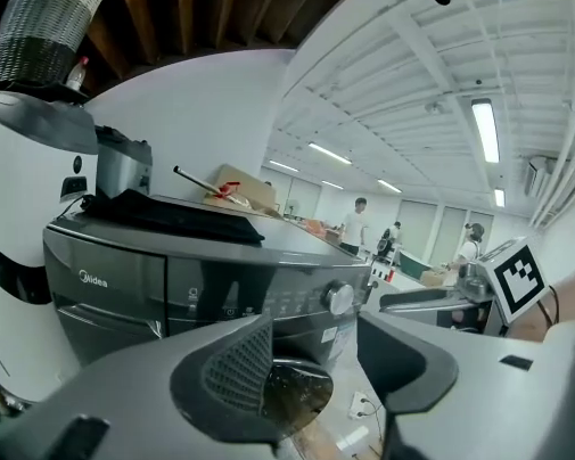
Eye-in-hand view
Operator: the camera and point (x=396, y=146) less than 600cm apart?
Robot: yes
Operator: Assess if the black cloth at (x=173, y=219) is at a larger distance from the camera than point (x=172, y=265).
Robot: yes
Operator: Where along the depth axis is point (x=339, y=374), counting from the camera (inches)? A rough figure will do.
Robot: 45in
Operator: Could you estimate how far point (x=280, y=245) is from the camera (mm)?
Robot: 355mm
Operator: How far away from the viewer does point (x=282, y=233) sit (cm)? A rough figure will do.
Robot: 48cm
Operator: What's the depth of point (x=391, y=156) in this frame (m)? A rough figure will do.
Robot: 3.23m
